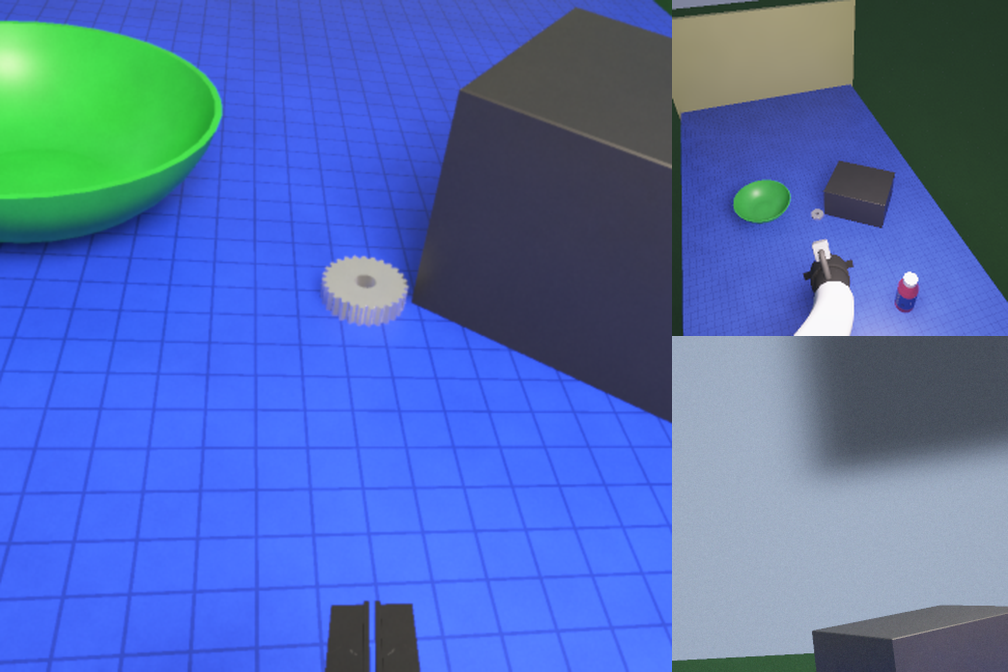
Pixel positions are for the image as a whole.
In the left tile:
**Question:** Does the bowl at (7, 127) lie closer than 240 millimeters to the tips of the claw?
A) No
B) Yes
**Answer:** A

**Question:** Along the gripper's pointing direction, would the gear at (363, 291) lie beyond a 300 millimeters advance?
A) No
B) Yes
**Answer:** A

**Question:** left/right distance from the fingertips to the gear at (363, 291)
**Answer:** 2 millimeters to the left

